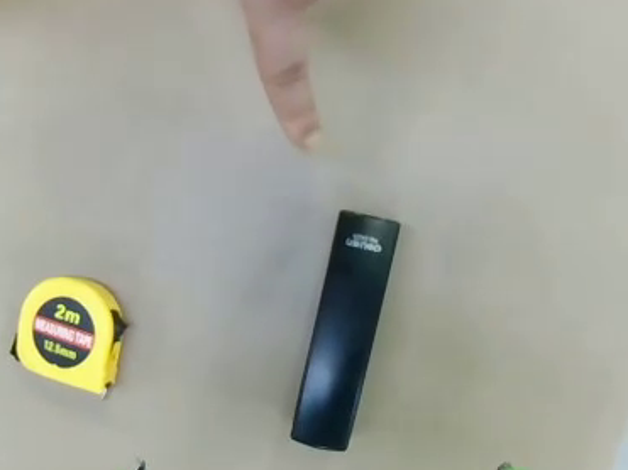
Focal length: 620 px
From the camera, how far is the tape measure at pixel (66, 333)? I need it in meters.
About 0.314 m
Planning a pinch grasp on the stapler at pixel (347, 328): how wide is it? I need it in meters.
About 0.028 m
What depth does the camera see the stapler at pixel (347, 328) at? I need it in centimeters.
About 28.1 cm
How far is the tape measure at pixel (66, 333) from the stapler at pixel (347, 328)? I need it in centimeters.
About 15.3 cm
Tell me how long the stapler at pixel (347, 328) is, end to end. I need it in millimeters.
About 112 mm
